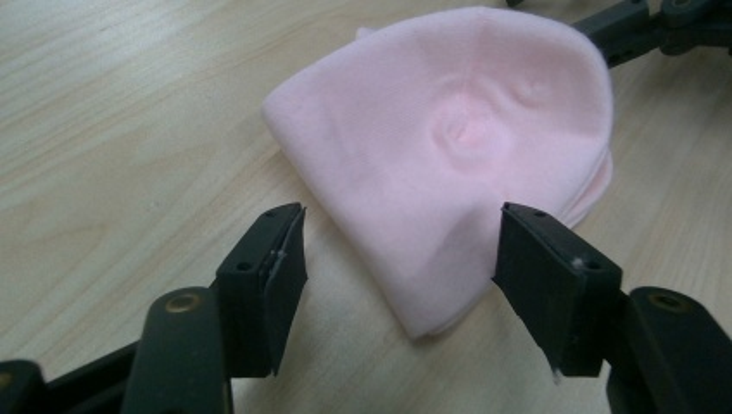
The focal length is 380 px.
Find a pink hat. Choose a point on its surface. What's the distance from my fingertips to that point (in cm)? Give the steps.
Where the fingertips would meet: at (398, 232), depth ≈ 11.4 cm
Pink hat: at (449, 145), depth ≈ 12.0 cm
Ahead = object depth - fingertip depth = 12.0 - 11.4 = 0.6 cm
Right of the fingertips ≈ 1.7 cm
Down from the fingertips ≈ -2.7 cm
Total distance = sqrt(ahead^2 + right^2 + down^2) = sqrt(0.6^2 + 1.7^2 + (-2.7)^2) = 3.2 cm
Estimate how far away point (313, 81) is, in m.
0.11
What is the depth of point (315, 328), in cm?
10.7
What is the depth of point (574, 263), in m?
0.07
